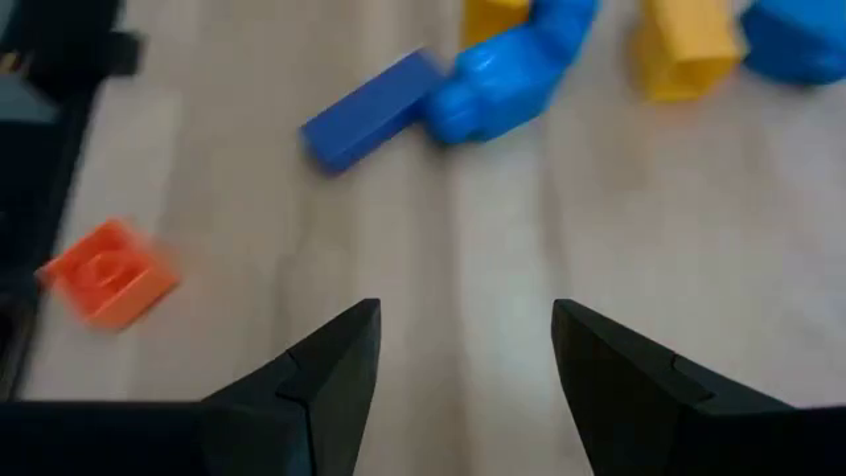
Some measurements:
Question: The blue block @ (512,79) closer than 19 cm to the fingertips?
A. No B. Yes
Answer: B.

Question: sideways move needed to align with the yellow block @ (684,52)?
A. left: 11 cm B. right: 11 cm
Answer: B.

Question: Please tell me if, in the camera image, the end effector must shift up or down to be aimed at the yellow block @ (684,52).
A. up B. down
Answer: A.

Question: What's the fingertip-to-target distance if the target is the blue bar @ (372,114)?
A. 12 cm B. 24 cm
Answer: A.

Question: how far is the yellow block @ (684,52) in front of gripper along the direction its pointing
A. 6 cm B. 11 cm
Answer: B.

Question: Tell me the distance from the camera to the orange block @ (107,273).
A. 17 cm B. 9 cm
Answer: A.

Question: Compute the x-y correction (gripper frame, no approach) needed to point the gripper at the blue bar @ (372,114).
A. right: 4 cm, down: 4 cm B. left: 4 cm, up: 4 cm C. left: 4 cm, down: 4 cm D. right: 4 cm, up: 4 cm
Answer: B.

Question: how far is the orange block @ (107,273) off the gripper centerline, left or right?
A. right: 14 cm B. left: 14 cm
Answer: B.

